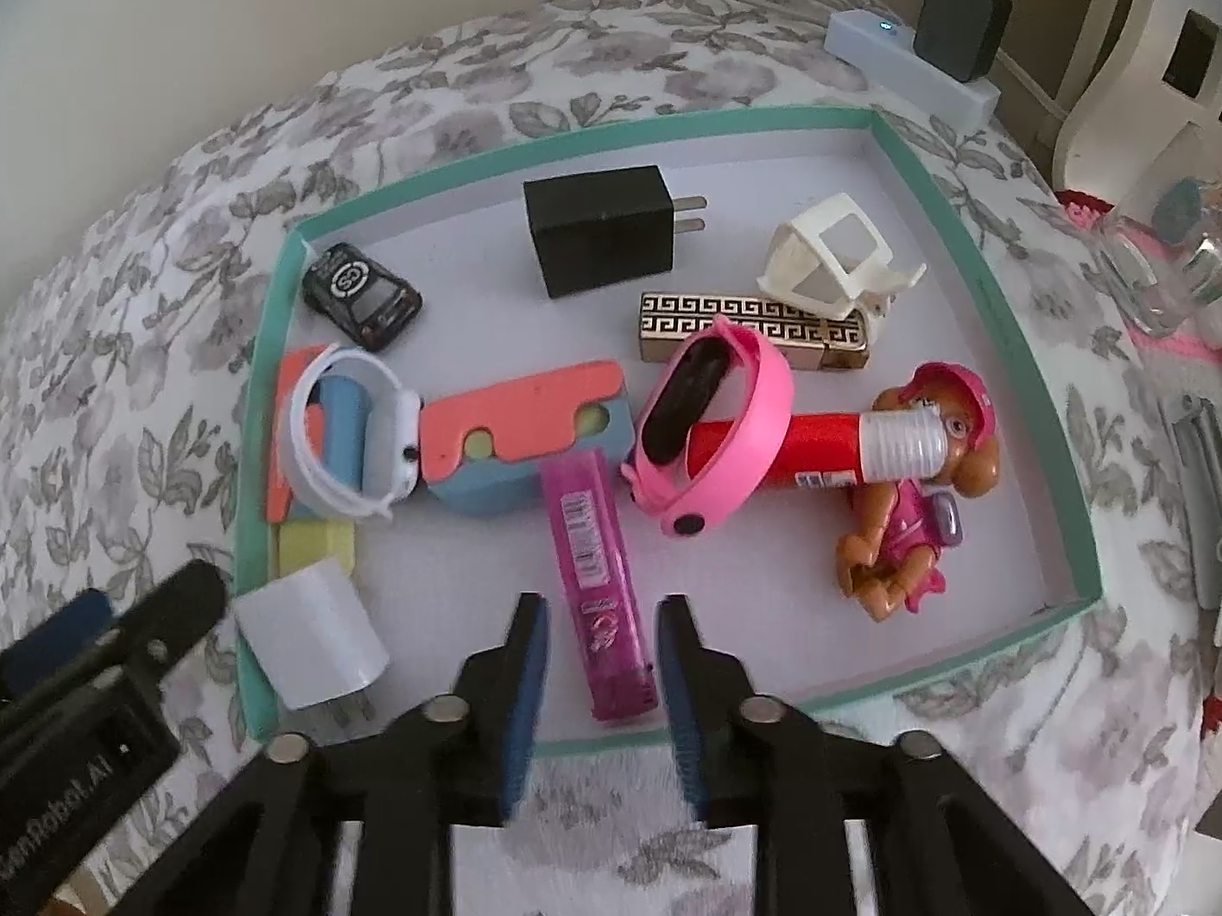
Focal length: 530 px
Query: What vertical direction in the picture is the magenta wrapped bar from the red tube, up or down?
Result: Down
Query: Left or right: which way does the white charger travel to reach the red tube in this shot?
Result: Right
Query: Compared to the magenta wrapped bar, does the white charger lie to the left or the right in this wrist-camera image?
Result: Left
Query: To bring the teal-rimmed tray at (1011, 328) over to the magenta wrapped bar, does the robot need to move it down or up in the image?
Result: Down
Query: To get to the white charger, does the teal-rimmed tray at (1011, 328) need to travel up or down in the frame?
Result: Down
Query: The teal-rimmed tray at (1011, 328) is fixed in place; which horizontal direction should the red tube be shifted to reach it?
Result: Right
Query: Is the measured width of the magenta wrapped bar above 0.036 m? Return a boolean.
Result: False
